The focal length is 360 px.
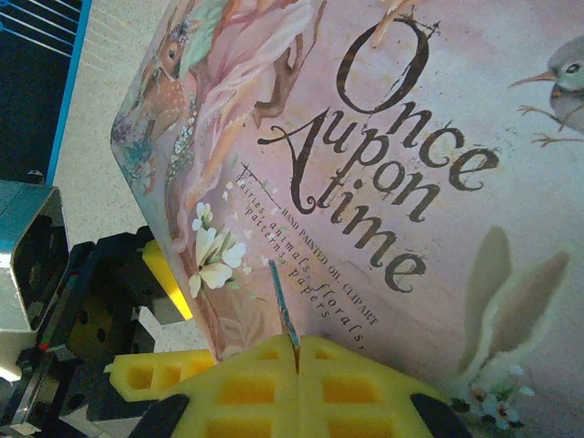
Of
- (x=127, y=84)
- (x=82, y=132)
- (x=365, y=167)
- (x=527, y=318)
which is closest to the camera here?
(x=527, y=318)

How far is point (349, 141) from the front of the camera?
10.1 centimetres

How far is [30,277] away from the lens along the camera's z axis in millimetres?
123

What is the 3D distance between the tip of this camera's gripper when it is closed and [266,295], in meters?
0.026

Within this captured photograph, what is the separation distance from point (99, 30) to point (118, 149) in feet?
1.328

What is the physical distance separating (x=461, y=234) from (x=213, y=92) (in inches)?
4.40

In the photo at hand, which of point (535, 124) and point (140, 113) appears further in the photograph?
point (140, 113)

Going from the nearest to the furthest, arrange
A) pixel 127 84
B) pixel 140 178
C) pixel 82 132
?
pixel 140 178 → pixel 127 84 → pixel 82 132

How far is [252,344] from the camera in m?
0.115

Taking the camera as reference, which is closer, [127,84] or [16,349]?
[16,349]

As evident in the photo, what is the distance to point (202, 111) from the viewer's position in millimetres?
150

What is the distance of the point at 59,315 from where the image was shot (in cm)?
15.3

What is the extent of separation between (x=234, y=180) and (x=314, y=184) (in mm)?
37

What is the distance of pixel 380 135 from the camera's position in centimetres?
9.4

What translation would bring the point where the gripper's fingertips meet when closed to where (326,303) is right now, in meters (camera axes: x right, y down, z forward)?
(0.008, -0.012, 0.006)

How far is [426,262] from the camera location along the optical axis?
8.3 cm

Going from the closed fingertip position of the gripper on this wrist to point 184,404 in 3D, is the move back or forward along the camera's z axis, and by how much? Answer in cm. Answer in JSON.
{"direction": "back", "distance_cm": 3.2}

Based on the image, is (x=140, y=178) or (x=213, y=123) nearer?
(x=213, y=123)

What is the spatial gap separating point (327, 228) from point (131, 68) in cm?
39.9

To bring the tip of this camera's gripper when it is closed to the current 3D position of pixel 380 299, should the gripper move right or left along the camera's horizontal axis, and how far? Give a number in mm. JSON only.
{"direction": "right", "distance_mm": 20}

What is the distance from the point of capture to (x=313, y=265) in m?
0.104

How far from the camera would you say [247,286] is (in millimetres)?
121

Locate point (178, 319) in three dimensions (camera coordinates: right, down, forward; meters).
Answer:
(-0.070, 0.059, 0.216)

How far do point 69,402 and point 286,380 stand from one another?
0.111 m

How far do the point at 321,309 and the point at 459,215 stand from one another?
44 mm

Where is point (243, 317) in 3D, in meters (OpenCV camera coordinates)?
(-0.017, 0.032, 0.120)

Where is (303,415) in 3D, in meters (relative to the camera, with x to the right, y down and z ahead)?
(0.002, 0.032, 0.058)
